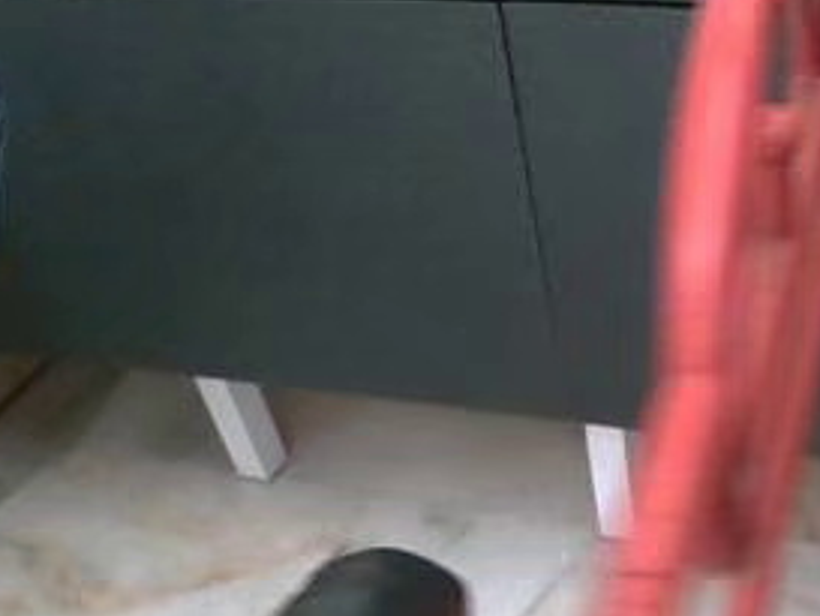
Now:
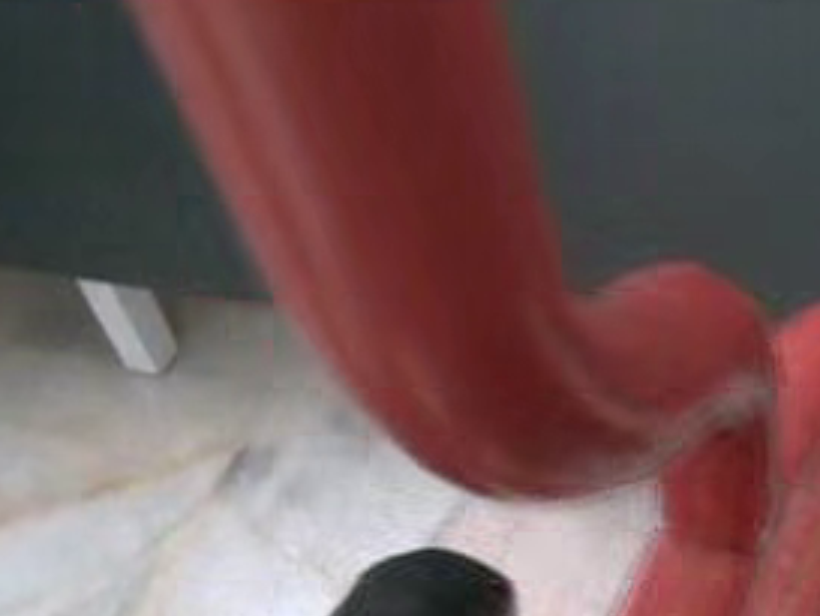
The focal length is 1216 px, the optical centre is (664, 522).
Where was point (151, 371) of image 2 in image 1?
[262, 476]
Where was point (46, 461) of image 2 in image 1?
[163, 556]
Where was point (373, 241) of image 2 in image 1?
moved
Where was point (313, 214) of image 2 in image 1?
moved
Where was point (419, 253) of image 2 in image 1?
moved
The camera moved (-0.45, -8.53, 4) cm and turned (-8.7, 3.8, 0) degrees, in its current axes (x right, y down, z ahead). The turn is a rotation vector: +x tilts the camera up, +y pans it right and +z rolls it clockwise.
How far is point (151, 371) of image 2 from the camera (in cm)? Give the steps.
Match in image 1: (262, 476)
Lens distortion: small
Corrected for the turn = (262, 476) rotated by (8.7, -3.8, 0) degrees = (162, 285)
Shift in y = 285 - 371 = -86 px
Pixels from centre = 285 - 522 = -237 px
Depth = (focal length * move down - pixels from centre * move ahead) / shift = (1216 * (-8.53) - (-237) * 4) / (-86) = (-10372.48 - (-948)) / (-86) = -9424.48 / (-86) = 109.6 cm
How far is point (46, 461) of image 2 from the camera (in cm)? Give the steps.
Match in image 1: (163, 556)
Lens distortion: small
Corrected for the turn = (163, 556) rotated by (8.7, -3.8, 0) degrees = (62, 369)
Shift in y = 369 - 461 = -92 px
Pixels from centre = 369 - 522 = -153 px
Depth = (focal length * move down - pixels from centre * move ahead) / shift = (1216 * (-8.53) - (-153) * 4) / (-92) = (-10372.48 - (-612)) / (-92) = -9760.48 / (-92) = 106.1 cm
